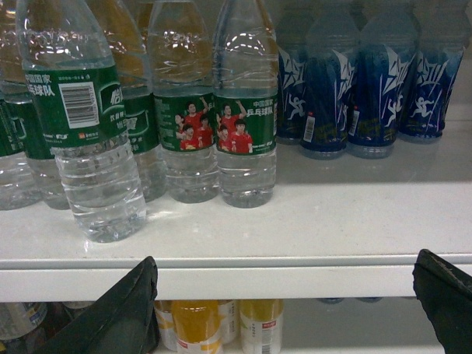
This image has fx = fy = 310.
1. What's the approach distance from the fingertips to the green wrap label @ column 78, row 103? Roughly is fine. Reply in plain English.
For the fingertips to be even with the green wrap label @ column 78, row 103, the arm must advance 14 cm.
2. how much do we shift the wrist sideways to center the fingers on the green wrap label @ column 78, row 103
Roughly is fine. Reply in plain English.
The side offset from the fingertips to the green wrap label @ column 78, row 103 works out to 13 cm to the left.
